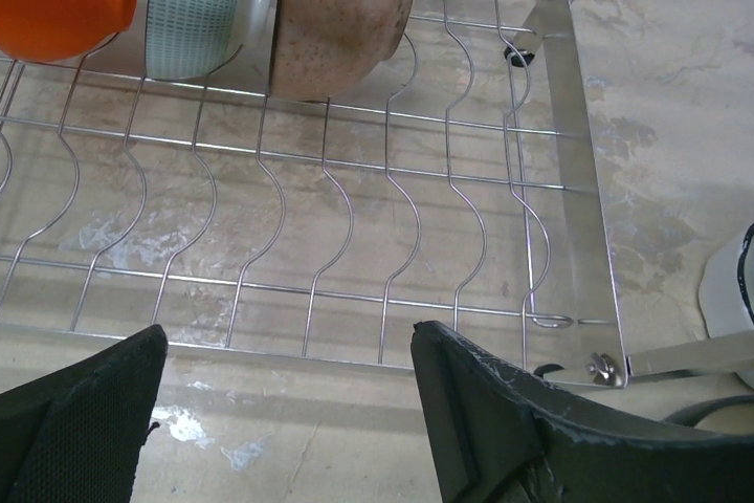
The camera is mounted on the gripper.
sideways alignment to the rack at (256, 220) - Left: 3.4 cm.
range to the tan speckled bowl at (339, 36) - 20.8 cm.
fingertips to the orange bowl at (43, 30) - 21.8 cm.
the tan speckled bowl at (339, 36) sideways distance from gripper - Right: 1.7 cm.
